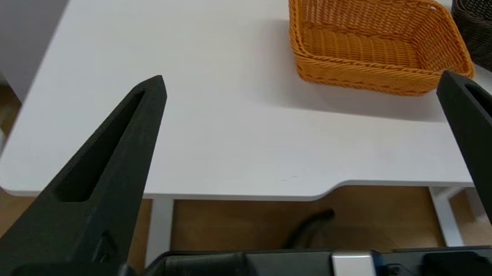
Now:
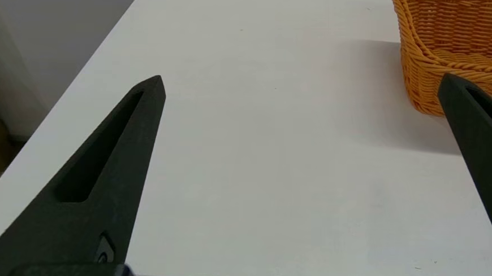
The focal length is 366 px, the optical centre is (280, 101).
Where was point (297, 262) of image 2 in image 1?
[213, 180]
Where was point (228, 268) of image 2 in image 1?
[171, 185]
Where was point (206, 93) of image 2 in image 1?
[150, 67]
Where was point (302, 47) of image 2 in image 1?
[223, 25]
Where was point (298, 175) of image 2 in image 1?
[216, 127]
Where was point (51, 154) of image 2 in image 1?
[43, 118]
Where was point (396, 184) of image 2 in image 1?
[278, 131]
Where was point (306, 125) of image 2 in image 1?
[223, 91]
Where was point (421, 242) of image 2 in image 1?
[287, 166]
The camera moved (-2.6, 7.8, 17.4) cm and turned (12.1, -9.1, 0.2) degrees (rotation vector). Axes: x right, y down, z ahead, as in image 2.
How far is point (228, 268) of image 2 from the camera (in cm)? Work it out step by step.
Match in image 1: (171, 185)
Lens distortion: small
Corrected for the turn = (171, 185) rotated by (-12.1, 9.1, -0.2) degrees = (227, 268)
Parallax in x = 227 - 228 = -1 px, too small to triangulate
Depth: about 26.7 cm
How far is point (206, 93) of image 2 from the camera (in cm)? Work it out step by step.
Match in image 1: (150, 67)
Lens distortion: small
Corrected for the turn = (150, 67) rotated by (-12.1, 9.1, -0.2) degrees = (212, 145)
Parallax in y = 145 - 93 = 52 px
Pixels from centre = 145 - 101 = 44 px
Depth = (focal length * move down - pixels from centre * move ahead) / parallax = (366 * 7.8 - 44 * 17.4) / 52 = (2854.8 - 765.6) / 52 = 2089.2 / 52 = 40.2 cm
